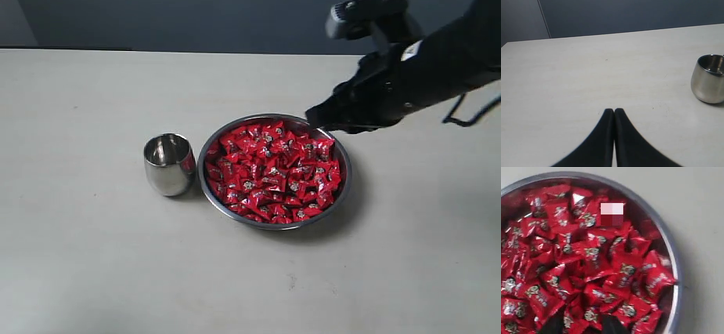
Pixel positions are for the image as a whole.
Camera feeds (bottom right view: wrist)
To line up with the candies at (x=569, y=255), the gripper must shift left.
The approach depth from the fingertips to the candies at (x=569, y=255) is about 155 millimetres.
